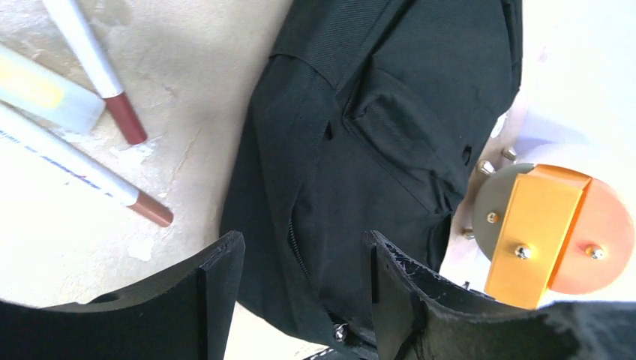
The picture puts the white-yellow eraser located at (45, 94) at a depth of 16.0 centimeters.
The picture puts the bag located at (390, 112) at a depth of 25.2 centimeters.
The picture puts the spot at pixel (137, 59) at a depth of 19.1 centimeters.
